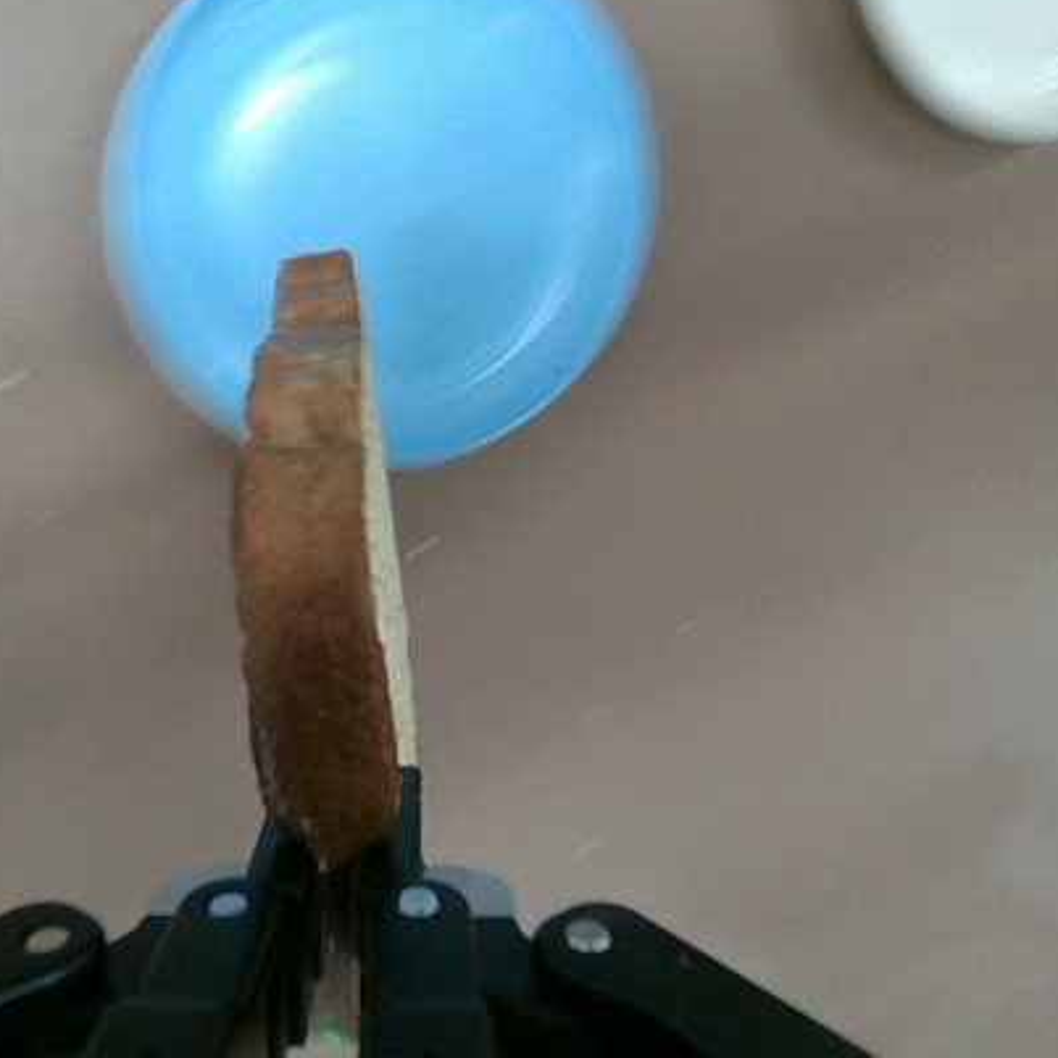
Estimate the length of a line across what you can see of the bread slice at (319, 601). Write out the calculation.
Actual size ≈ 9.2 cm
Opposite edges: (286, 265), (346, 859)
Apparent size = √((346 - 286)² + (859 - 265)²) = 597 px
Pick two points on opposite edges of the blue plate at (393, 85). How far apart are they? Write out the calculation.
Actual size ≈ 20.7 cm
Opposite edges: (112, 131), (651, 230)
Apparent size = √((651 - 112)² + (230 - 131)²) = 548 px
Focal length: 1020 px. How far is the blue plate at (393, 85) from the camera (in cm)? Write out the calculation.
Depth = focal length · actual size / apparent size = 1020 · 20.7 / 548 = 38.5 cm
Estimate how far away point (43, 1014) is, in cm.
10.4
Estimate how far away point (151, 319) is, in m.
0.37
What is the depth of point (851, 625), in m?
0.51
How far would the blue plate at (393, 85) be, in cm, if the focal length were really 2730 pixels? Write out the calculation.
Depth = focal length · actual size / apparent size = 2730 · 20.7 / 548 = 103.1 cm
